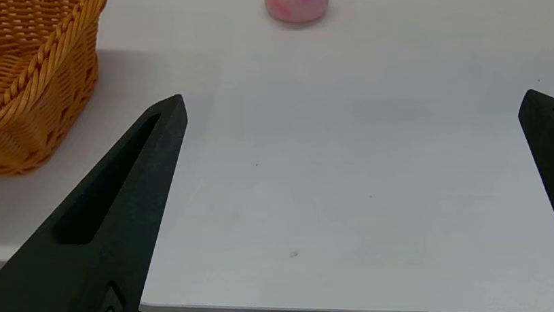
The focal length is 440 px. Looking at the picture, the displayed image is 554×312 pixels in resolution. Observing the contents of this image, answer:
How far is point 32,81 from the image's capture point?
0.871 ft

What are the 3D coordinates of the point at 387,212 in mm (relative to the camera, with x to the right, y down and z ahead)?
(67, 34, 265)

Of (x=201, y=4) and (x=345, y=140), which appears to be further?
(x=201, y=4)

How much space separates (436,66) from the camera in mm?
349

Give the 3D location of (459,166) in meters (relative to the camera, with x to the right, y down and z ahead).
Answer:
(0.121, 0.007, 0.283)

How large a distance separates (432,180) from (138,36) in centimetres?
28.6

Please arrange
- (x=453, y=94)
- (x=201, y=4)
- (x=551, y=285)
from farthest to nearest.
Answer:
(x=201, y=4)
(x=453, y=94)
(x=551, y=285)

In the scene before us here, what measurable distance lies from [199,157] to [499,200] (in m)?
0.196

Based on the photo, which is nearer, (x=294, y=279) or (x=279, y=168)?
(x=294, y=279)

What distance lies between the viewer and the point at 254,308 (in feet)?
0.767

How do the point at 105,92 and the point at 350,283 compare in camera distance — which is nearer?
the point at 350,283

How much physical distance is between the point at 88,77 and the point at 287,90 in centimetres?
15.2

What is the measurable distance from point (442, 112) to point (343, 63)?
0.092 m

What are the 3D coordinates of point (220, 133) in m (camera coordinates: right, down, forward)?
(-0.039, -0.016, 0.316)

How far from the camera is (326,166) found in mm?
291

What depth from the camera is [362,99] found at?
33.0 cm

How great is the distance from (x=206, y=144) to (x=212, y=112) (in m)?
0.032

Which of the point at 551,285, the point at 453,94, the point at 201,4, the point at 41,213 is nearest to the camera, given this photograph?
the point at 551,285

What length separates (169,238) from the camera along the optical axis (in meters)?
0.265

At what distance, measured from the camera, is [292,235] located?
0.260 meters

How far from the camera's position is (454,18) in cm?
39.3

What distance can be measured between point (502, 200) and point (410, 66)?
13.8cm

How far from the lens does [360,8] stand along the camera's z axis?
0.411 metres
